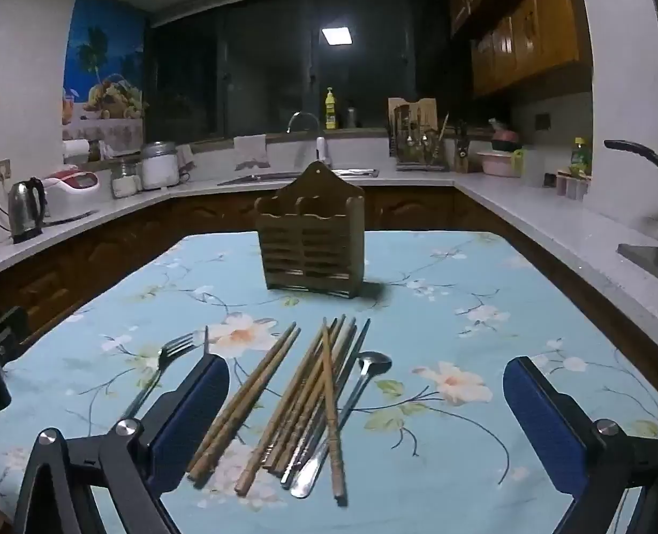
what depth is the spot at pixel (558, 231) at
(in centimetres) Return JSON.
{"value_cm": 53.8}
Looking at this photo, what's the depth of the spot at pixel (452, 520) (centimetres)? Return JSON.
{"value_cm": 15.0}
For this image, determine the depth of the spot at pixel (509, 121). (in centimetres) Return JSON.
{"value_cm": 177.1}
Estimate the distance between the camera and the spot at pixel (570, 46). (in centimetres) Return JSON.
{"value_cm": 62.0}
I'd like to know the distance between the spot at pixel (570, 46) and the spot at pixel (452, 520). (in centimetres) Return JSON.
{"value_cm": 114.9}
